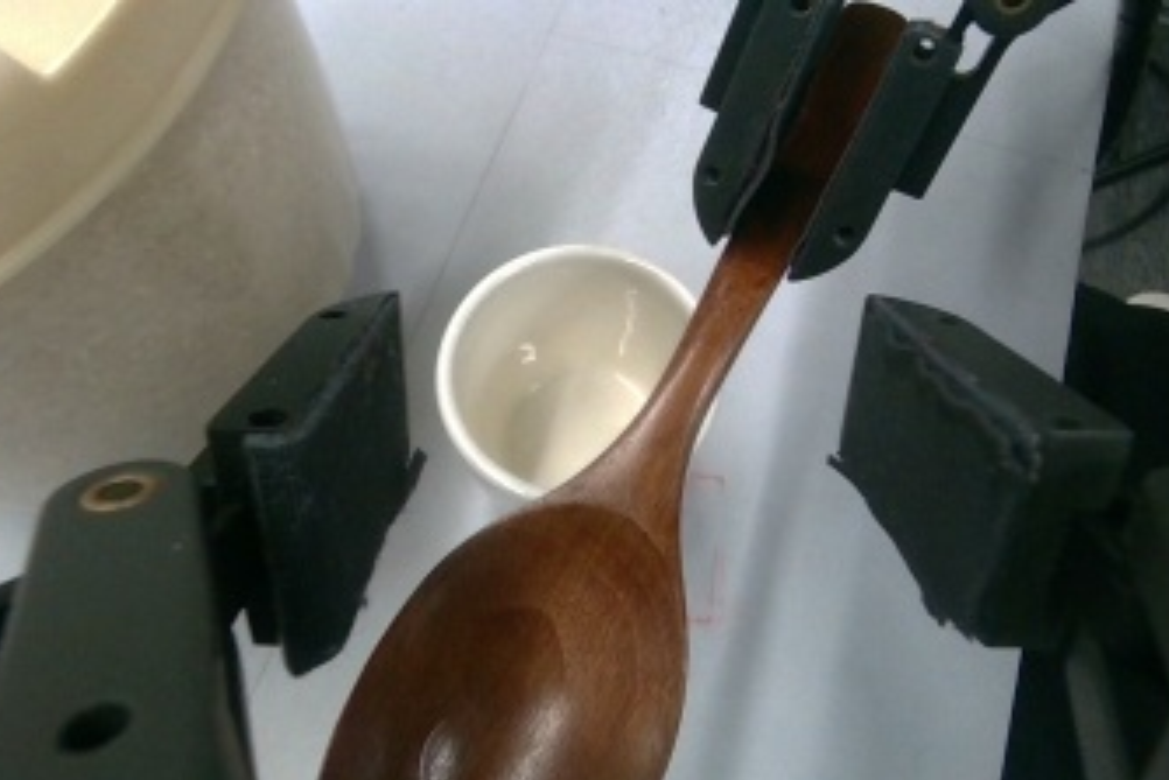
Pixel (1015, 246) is 0.0 cm above the tabletop.
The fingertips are 12.5 cm off the tabletop.
